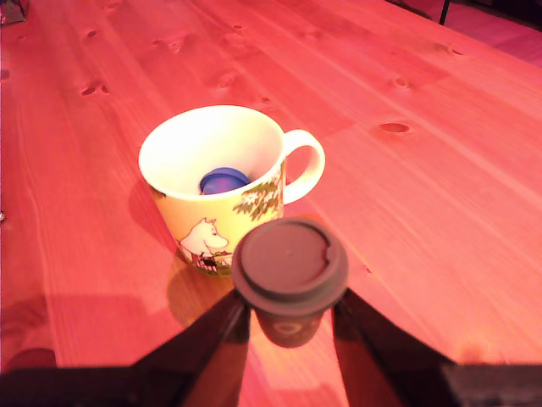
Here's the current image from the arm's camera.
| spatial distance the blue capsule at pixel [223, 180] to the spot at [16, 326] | 0.15 m. |
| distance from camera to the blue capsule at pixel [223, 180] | 0.25 m. |
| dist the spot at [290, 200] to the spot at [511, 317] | 0.15 m. |
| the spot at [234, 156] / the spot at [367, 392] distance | 0.19 m. |
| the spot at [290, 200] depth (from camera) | 0.27 m. |
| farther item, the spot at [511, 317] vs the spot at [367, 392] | The spot at [511, 317]. |
